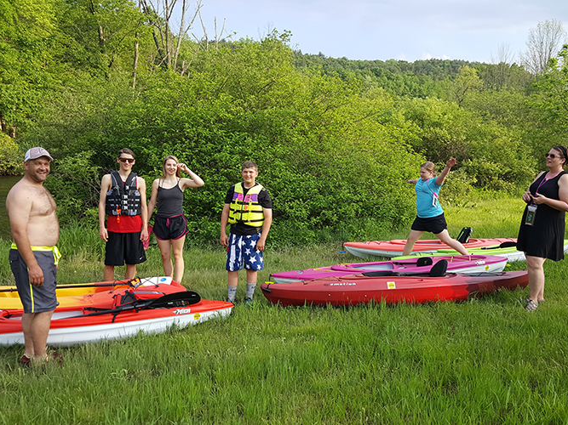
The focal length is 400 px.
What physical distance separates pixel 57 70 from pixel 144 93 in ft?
49.1

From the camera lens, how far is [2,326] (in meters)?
3.52

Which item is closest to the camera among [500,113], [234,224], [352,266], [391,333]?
[391,333]

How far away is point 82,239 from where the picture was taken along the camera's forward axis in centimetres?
797

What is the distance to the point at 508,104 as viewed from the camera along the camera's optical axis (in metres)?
24.4

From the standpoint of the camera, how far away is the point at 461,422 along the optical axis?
237 centimetres

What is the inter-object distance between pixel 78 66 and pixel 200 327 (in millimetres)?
23120

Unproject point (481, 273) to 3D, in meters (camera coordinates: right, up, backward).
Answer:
(2.64, -0.81, -5.31)

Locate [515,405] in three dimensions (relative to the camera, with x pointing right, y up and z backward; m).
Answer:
(1.45, -1.21, -2.49)

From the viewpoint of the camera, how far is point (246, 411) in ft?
8.29

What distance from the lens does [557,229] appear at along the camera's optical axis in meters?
4.04

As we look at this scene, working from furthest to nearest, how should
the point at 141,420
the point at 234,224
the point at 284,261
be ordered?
the point at 284,261, the point at 234,224, the point at 141,420

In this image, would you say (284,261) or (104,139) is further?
(104,139)

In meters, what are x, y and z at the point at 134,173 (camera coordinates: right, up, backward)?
(-1.83, 0.48, -4.94)

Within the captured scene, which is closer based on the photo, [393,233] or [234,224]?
[234,224]

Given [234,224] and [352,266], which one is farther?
[352,266]

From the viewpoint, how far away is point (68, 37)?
2185cm

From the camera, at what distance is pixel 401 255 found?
23.6ft

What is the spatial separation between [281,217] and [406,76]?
74059 millimetres

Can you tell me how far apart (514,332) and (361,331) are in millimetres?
1371

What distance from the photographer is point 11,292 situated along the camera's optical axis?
14.8ft

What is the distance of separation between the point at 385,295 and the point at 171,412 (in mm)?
2836

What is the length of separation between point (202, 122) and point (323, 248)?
4.05 meters
